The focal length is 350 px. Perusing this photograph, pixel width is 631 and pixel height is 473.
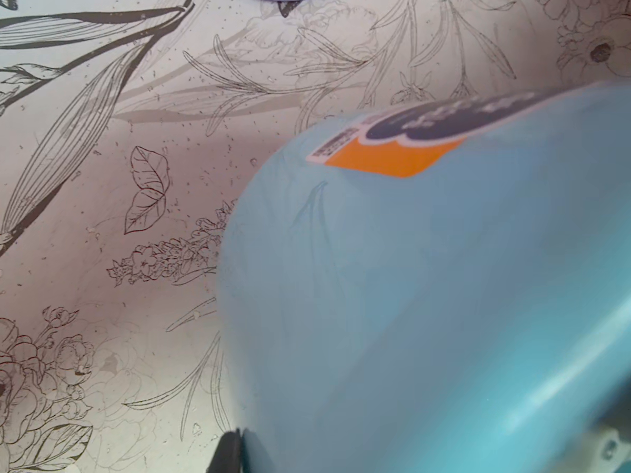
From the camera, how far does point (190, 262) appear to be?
256 mm

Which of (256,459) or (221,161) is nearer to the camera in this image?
(256,459)

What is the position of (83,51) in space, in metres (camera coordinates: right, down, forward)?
(-0.188, -0.141, 0.269)

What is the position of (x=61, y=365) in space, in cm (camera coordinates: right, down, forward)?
(-18.1, 8.6, 22.4)

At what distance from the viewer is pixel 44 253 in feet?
0.771

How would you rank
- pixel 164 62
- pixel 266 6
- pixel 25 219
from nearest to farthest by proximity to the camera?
1. pixel 25 219
2. pixel 164 62
3. pixel 266 6

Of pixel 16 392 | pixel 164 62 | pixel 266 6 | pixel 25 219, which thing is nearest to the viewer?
pixel 16 392

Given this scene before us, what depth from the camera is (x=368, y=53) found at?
1.056ft

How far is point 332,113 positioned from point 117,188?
0.596 ft

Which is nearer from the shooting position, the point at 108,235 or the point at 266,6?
the point at 108,235

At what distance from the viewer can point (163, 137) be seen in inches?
10.62

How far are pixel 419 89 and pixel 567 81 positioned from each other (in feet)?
0.450

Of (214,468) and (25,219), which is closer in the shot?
(214,468)

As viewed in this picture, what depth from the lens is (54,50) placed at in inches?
10.38

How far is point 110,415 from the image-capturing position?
225 mm

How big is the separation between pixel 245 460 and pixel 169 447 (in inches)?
7.72

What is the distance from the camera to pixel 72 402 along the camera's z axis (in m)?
0.221

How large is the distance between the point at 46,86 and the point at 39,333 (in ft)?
0.592

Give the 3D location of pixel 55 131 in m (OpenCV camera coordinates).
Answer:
(-0.203, -0.077, 0.252)

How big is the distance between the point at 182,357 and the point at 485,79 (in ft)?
1.097

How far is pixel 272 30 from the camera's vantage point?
307 millimetres

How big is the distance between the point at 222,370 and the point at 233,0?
0.286 metres

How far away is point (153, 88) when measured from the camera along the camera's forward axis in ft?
0.903
